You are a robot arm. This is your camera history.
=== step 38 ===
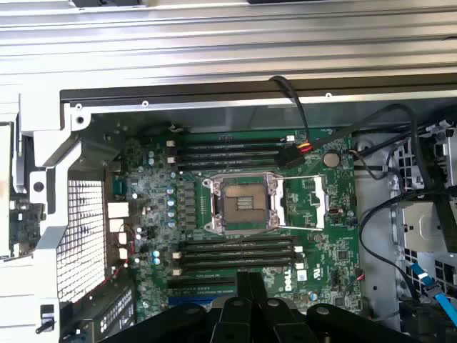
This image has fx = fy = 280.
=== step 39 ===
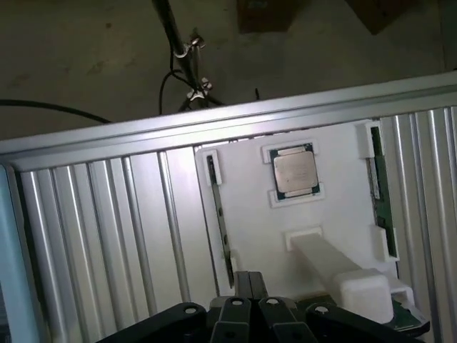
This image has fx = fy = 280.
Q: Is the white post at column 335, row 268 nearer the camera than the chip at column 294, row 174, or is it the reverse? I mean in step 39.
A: Should be the white post.
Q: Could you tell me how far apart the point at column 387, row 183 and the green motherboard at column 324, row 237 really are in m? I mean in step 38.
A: It's about 0.109 metres.
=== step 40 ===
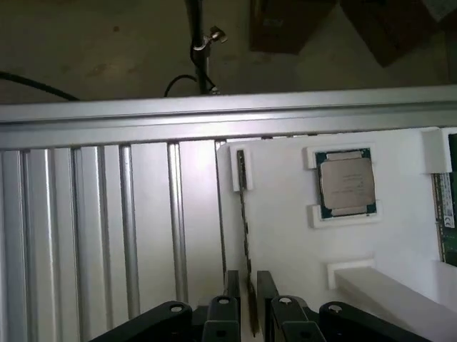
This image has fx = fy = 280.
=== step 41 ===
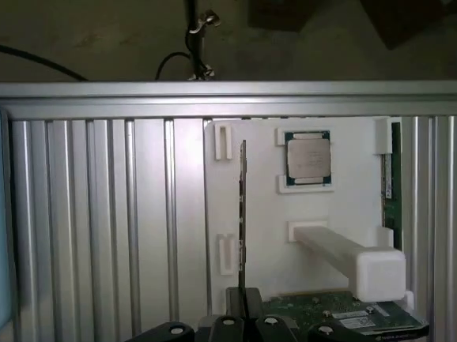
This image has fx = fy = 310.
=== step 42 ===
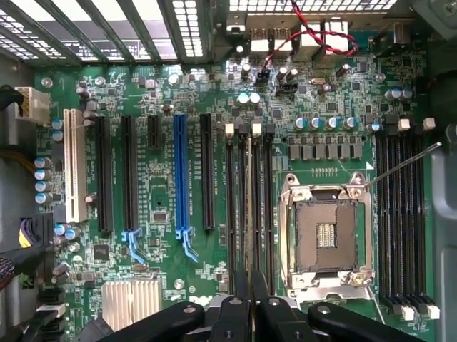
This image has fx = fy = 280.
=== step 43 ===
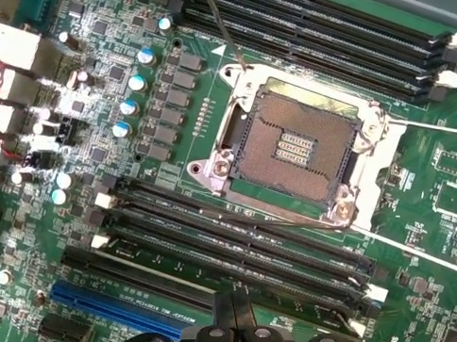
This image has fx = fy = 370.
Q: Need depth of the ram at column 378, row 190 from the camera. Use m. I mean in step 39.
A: Maybe 0.291 metres.
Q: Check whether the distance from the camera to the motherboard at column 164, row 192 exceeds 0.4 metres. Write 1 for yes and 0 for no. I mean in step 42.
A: 0
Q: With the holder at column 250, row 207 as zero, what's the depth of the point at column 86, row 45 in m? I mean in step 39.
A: It's 0.847 metres deeper.
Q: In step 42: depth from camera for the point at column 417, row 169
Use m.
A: 0.229 metres.
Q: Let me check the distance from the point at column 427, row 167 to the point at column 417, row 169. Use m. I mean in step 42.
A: About 0.013 metres.
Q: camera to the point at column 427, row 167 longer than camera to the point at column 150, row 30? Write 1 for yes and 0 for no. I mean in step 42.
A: 1
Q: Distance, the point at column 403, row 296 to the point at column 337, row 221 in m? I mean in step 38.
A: The distance is about 0.122 metres.
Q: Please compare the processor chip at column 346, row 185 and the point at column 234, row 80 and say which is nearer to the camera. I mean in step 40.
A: The closer one is the processor chip at column 346, row 185.
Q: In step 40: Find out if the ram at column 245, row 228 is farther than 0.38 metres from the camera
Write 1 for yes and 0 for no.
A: 0
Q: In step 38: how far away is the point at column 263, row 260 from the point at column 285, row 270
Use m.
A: ~0.030 metres
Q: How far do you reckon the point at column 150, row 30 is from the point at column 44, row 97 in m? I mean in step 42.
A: roughly 0.105 metres
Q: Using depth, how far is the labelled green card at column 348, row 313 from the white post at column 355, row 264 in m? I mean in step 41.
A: They're about 0.118 metres apart.
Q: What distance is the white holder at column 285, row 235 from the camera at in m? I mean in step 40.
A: 0.229 metres, roughly.
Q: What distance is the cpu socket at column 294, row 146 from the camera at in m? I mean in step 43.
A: Close to 0.207 metres.
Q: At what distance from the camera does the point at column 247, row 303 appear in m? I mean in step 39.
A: 0.107 metres from the camera.
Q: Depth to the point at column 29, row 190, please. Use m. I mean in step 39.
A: Around 0.304 metres.
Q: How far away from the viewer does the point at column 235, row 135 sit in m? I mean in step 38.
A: It's 0.361 metres away.
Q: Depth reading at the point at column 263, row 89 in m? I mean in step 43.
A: It's 0.201 metres away.
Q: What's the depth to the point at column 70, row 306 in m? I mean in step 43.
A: Roughly 0.205 metres.
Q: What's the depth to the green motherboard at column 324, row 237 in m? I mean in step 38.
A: I'd estimate 0.357 metres.
